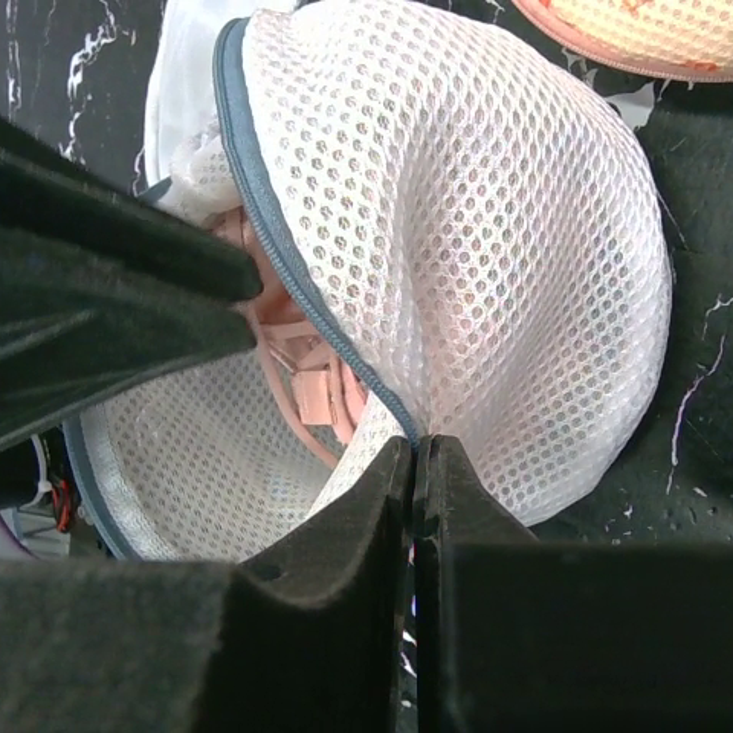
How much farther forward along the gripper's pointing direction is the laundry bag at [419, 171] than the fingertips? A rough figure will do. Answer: roughly 0.04 meters
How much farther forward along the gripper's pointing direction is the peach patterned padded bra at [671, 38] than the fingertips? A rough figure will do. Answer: roughly 0.08 meters
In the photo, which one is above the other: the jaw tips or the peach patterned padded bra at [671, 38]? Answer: the peach patterned padded bra at [671, 38]
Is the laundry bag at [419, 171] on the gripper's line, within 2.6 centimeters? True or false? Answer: false
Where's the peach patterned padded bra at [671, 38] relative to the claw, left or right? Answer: right
